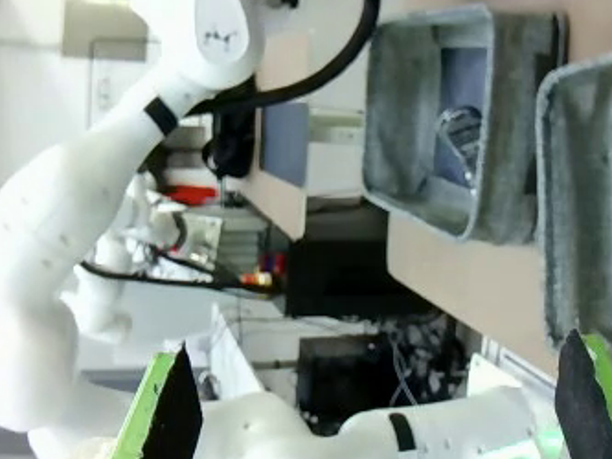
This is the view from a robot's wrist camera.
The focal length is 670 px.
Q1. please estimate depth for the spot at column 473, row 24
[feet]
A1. 2.3 feet.

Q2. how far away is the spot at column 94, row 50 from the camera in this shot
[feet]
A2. 18.7 feet.

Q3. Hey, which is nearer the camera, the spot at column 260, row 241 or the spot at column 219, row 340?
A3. The spot at column 260, row 241.

